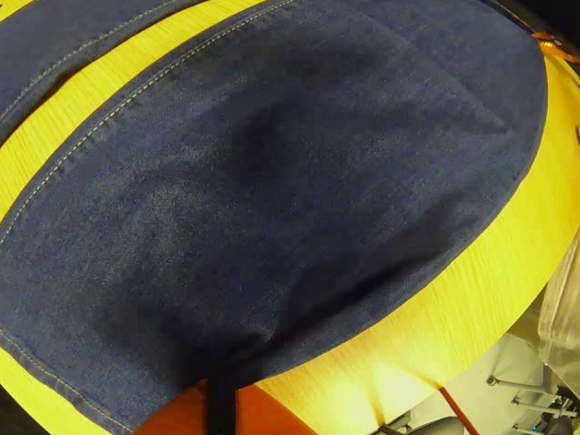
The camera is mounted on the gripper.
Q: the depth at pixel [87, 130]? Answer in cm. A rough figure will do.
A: Pixel [87, 130] sits about 12 centimeters away.
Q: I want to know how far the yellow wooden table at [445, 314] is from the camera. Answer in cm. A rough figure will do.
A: Looks like 14 centimeters.
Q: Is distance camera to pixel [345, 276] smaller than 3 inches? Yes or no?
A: No.
